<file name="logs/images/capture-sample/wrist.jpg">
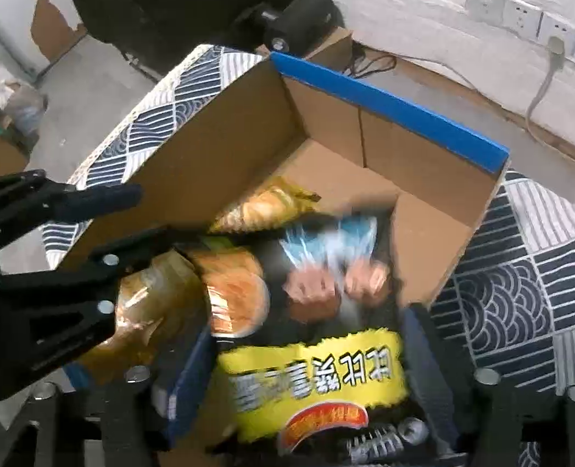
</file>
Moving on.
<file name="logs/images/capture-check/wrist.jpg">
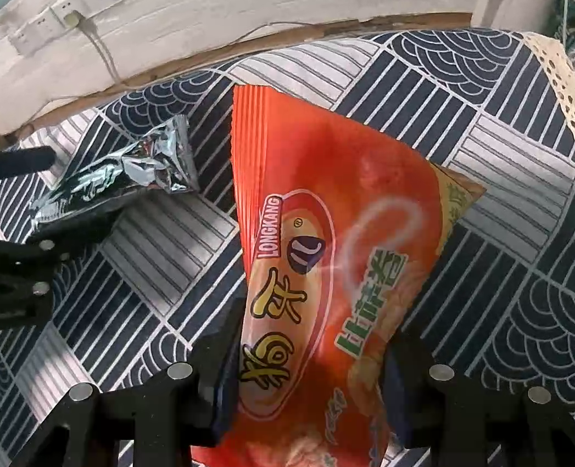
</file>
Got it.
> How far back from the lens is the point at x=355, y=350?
The camera is 92 mm from the point at x=355, y=350.
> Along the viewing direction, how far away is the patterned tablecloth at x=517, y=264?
Close to 148 mm.
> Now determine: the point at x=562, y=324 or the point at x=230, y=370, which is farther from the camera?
The point at x=562, y=324 is the farther one.
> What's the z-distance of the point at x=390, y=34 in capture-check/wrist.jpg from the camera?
I'd estimate 190 mm.
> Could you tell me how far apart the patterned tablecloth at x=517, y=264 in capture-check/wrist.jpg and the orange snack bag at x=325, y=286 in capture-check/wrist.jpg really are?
That's roughly 121 mm.
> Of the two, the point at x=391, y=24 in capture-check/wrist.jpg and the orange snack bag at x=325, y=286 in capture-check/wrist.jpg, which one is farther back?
The point at x=391, y=24 in capture-check/wrist.jpg is deeper.
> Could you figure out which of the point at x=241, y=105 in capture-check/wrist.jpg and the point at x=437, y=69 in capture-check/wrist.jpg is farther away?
The point at x=437, y=69 in capture-check/wrist.jpg sits farther back.
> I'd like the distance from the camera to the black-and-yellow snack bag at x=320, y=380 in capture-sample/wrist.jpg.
About 96 mm.
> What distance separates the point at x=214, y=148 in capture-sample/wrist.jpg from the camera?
Maybe 298 mm.
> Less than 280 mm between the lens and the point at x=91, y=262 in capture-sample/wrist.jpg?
yes
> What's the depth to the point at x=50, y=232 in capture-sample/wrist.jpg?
It's about 405 mm away.
